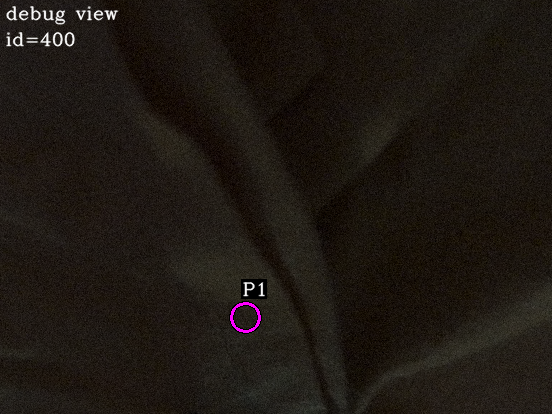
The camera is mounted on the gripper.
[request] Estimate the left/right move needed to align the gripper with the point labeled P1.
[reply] Left by 0.4cm
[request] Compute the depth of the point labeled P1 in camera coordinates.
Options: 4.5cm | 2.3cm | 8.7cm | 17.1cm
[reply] 8.7cm
